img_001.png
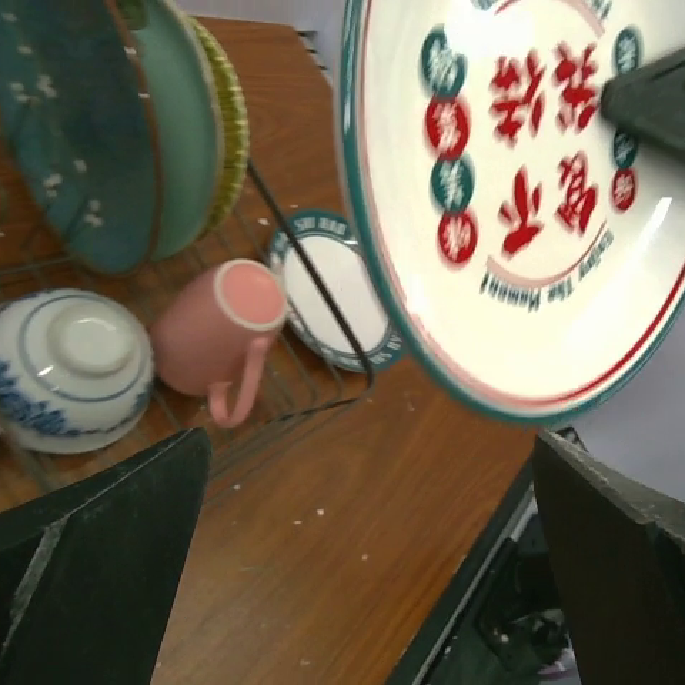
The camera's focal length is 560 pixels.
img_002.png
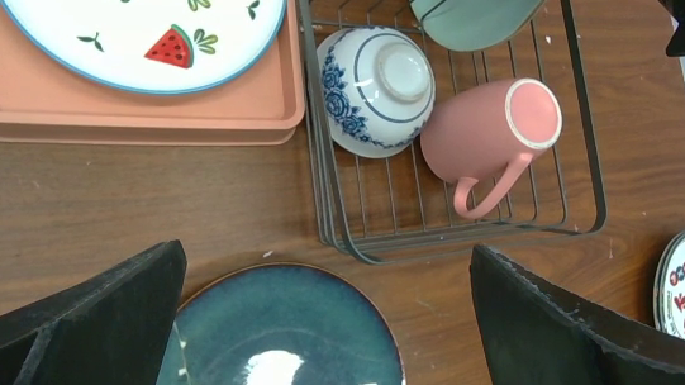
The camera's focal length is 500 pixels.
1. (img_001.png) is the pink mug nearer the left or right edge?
left
